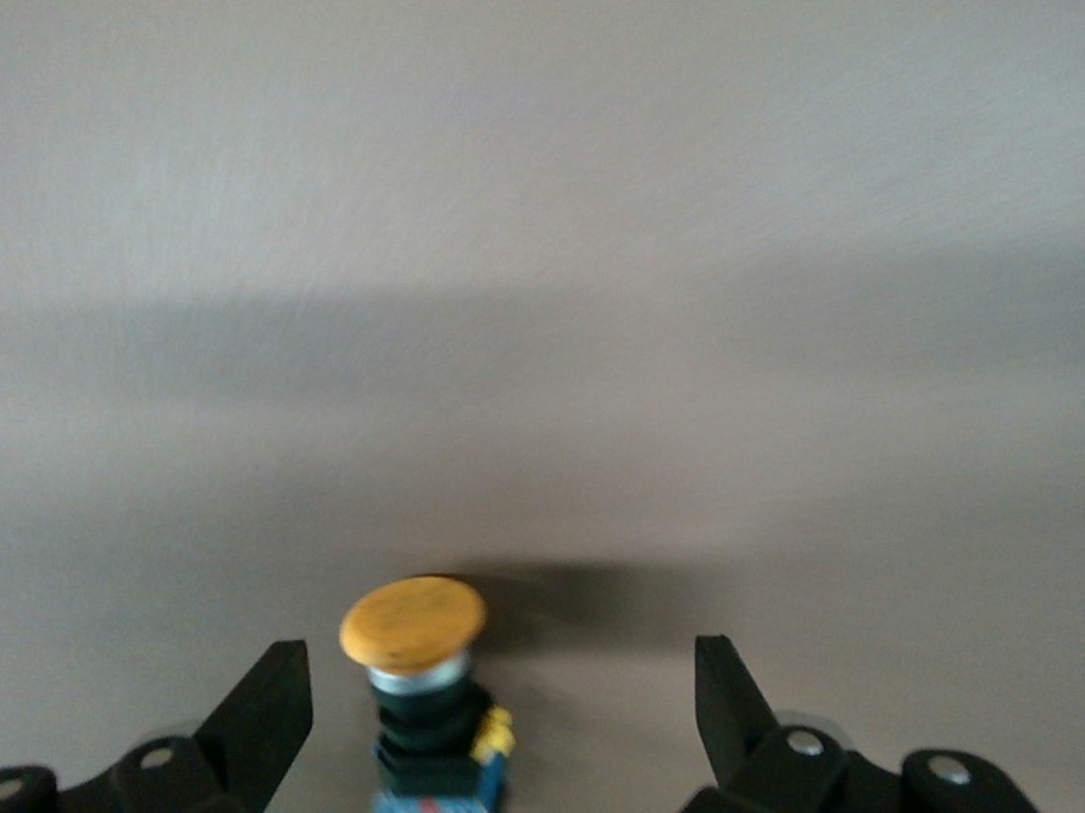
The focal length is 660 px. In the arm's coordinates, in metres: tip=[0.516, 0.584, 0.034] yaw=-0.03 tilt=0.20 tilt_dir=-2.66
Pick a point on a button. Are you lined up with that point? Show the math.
Button: pixel (417, 664)
Where the gripper would land: (530, 581)
Error right in the picture ~ -0.025 m
Error up in the picture ~ -0.010 m
Picture right, in the arm's axes = (cos(yaw), sin(yaw)) = (cos(-0.03), sin(-0.03)) = (1.000, -0.030)
Picture up, in the arm's axes = (-sin(yaw), cos(yaw)) = (0.030, 1.000)
Move = error right * picture right + error up * picture up = -0.025 * (1.000, -0.030) + (-0.010) * (0.030, 1.000) = (-0.025, -0.009) m
New position = tip + move = (0.516, 0.584) + (-0.025, -0.009) = (0.491, 0.575) m
Distance to move = sqrt((-0.025)**2 + (-0.009)**2) = 0.027 m
Lined up (within 0.02 m)? 0.027 >= 0.02, so no
